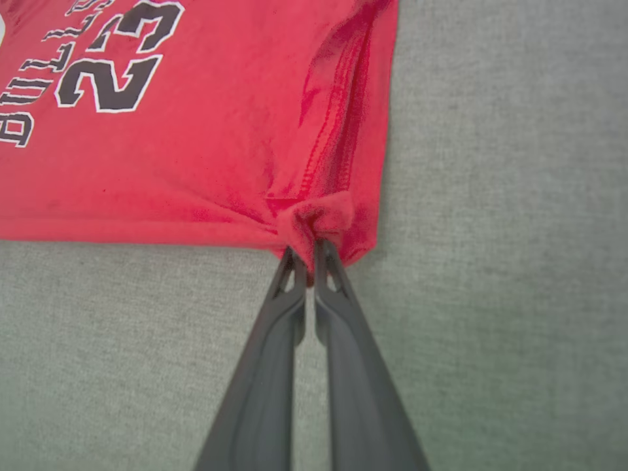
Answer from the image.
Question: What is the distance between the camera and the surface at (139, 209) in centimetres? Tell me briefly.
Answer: 16.0 cm from the camera.

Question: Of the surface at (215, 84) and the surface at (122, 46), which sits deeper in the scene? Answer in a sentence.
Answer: The surface at (122, 46) is more distant.

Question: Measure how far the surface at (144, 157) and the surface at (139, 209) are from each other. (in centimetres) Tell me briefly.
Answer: approx 3.0 cm

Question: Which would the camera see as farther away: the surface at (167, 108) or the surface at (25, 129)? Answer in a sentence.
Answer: The farther one is the surface at (25, 129).

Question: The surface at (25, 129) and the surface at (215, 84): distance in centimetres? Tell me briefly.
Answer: Best guess: 15.3 cm.

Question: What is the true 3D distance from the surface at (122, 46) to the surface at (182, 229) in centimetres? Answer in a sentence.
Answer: That's roughly 14.8 cm.

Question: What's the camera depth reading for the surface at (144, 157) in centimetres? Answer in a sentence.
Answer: It's roughly 16.9 cm from the lens.

